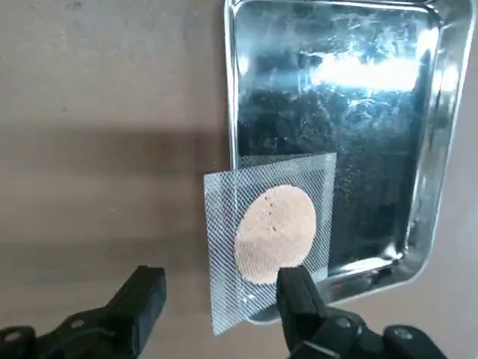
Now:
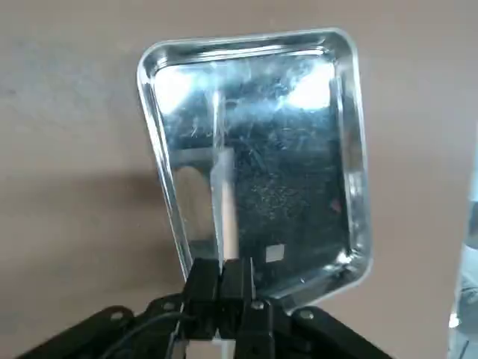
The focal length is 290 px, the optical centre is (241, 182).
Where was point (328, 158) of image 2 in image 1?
[405, 141]
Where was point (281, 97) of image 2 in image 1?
[372, 60]
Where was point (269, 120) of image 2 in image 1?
[354, 86]
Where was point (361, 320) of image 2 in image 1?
[393, 318]
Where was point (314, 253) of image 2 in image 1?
[366, 243]
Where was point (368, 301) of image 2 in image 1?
[405, 301]
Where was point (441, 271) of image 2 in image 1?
out of view
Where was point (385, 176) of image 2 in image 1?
[456, 172]
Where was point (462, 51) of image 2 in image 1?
out of view
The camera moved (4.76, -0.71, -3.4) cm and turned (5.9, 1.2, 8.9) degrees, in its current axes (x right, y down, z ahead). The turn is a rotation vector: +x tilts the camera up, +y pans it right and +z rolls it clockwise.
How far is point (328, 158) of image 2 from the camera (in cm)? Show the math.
In image 1: (405, 141)
Lens distortion: small
With the camera's turn undone = (405, 141) rotated by (-5.9, -1.2, -8.9) degrees = (389, 148)
Parallax in x = 389 − 328 = 61 px
Pixels from centre = 389 − 241 = 148 px
Depth = (focal length × move right − pixels from centre × move ahead) / parallax = (290 × 4.76 − 148 × (-3.4)) / 61 = (1380.4 − (-503.2)) / 61 = 1883.6 / 61 = 30.9 cm
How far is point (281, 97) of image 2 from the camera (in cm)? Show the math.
In image 1: (372, 60)
Lens distortion: small
With the camera's turn undone = (372, 60) rotated by (-5.9, -1.2, -8.9) degrees = (343, 77)
Parallax in x = 343 − 281 = 62 px
Pixels from centre = 343 − 241 = 102 px
Depth = (focal length × move right − pixels from centre × move ahead) / parallax = (290 × 4.76 − 102 × (-3.4)) / 62 = (1380.4 − (-346.8)) / 62 = 1727.2 / 62 = 27.9 cm
